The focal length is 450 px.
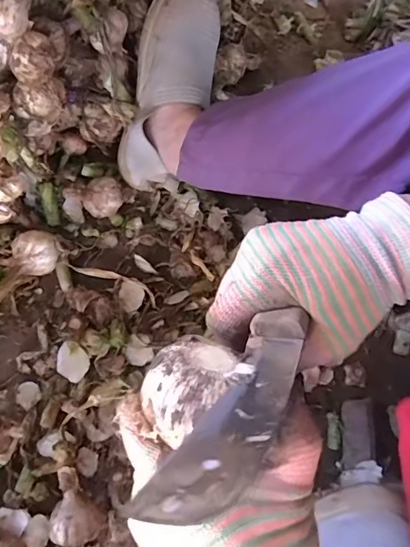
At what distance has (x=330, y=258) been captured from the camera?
24.2 centimetres

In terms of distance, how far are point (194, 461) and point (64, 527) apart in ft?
1.23

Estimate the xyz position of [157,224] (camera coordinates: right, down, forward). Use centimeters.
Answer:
(-6.0, -6.2, 55.5)

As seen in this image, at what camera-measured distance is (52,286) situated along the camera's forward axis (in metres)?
0.53

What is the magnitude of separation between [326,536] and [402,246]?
1.078ft

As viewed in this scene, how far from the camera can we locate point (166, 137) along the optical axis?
48.2 centimetres

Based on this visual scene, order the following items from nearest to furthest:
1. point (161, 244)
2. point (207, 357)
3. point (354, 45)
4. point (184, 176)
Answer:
1. point (207, 357)
2. point (184, 176)
3. point (161, 244)
4. point (354, 45)

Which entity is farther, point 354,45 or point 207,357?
point 354,45

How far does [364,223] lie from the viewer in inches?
10.32

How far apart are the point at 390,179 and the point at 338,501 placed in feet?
1.04

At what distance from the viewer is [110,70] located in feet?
1.53

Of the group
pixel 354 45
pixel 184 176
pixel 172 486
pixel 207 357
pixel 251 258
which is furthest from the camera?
pixel 354 45

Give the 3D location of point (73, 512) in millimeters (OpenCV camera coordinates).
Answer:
(-131, 236, 456)

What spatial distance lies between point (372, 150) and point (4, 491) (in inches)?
19.45

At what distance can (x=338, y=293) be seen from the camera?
0.788 feet

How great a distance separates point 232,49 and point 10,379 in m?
0.49

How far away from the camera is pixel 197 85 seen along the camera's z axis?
1.600 feet

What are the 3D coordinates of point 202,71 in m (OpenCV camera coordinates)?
(-0.003, -0.227, 0.492)

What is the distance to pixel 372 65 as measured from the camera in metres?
0.37

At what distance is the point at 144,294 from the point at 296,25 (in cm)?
44.6

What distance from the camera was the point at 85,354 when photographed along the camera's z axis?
499mm

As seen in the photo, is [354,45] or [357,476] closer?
[357,476]

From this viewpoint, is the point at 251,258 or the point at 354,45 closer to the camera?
the point at 251,258
